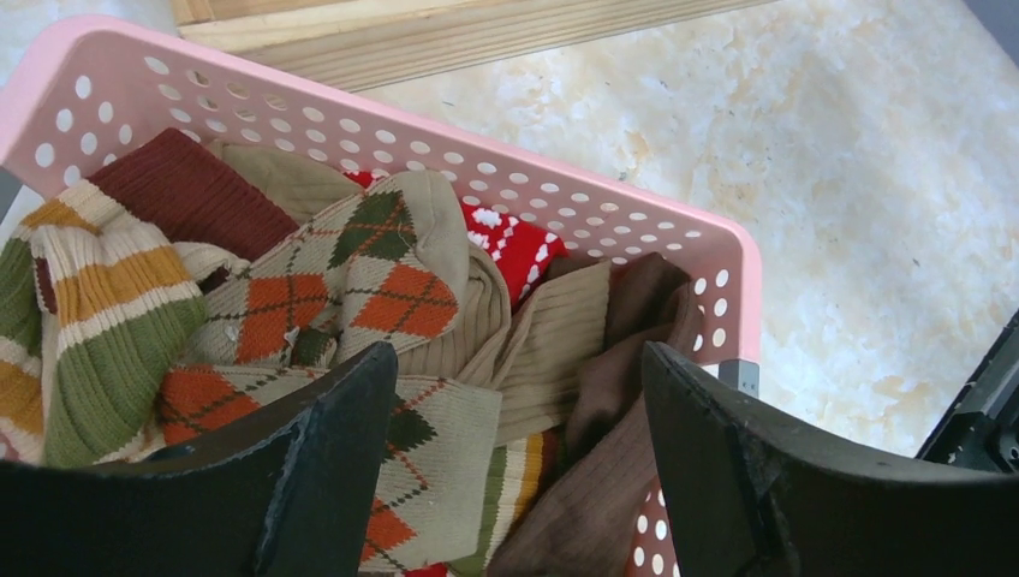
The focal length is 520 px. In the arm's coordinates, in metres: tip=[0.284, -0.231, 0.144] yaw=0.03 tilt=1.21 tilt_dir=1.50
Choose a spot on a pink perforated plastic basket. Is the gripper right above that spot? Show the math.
Pink perforated plastic basket: pixel (111, 81)
Going straight down, the gripper lands at: (474, 387)
Gap right in the image ~ -0.147 m
Gap up in the image ~ 0.108 m
Image right, in the arm's axes = (cos(yaw), sin(yaw)) = (cos(0.03), sin(0.03)) = (1.000, 0.030)
Image up, in the arm's axes = (-sin(yaw), cos(yaw)) = (-0.030, 1.000)
Move = gap right * image right + gap up * image up = -0.147 * (1.000, 0.030) + 0.108 * (-0.030, 1.000) = (-0.150, 0.104) m
Goal = tip + move = (0.284, -0.231) + (-0.150, 0.104) = (0.134, -0.127) m
Distance to move = sqrt((-0.150)**2 + 0.104**2) = 0.183 m
Lined up (within 0.02 m)? 0.183 >= 0.02, so no
